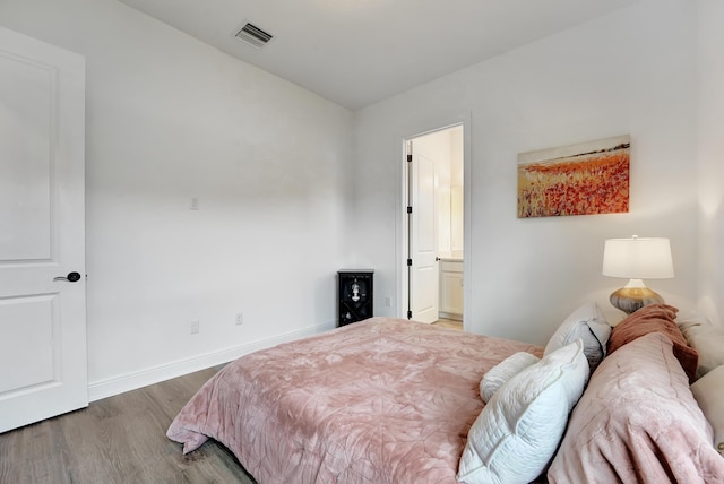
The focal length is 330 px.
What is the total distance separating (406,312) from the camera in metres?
3.93

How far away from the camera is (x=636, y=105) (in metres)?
2.35

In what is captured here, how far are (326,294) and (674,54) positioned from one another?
362 cm

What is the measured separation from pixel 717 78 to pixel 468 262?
200 centimetres

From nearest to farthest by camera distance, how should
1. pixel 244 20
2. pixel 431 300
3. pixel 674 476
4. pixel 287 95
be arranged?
pixel 674 476 → pixel 244 20 → pixel 287 95 → pixel 431 300

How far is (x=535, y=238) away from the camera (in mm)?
2816

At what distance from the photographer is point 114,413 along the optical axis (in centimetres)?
214

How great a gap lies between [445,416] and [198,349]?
2474mm

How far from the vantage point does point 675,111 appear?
220 cm

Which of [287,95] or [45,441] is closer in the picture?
[45,441]

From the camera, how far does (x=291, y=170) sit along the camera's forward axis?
11.8ft

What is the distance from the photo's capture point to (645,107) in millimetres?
2314

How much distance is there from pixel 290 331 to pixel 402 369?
7.55 feet

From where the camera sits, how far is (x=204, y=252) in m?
2.92

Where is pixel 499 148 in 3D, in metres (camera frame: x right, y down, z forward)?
(1.26, -0.85, 3.01)

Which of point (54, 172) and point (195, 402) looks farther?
point (54, 172)

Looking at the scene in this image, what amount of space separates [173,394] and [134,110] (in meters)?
2.16

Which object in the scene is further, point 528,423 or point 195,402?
point 195,402

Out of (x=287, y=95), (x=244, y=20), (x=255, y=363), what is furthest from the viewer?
(x=287, y=95)

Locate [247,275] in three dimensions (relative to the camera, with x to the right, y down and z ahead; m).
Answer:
(-1.12, 0.33, 3.22)

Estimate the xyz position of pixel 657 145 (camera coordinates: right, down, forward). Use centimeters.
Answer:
(204, -67, 227)

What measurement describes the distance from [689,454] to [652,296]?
6.03 ft

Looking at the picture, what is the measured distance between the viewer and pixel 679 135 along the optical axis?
2189mm
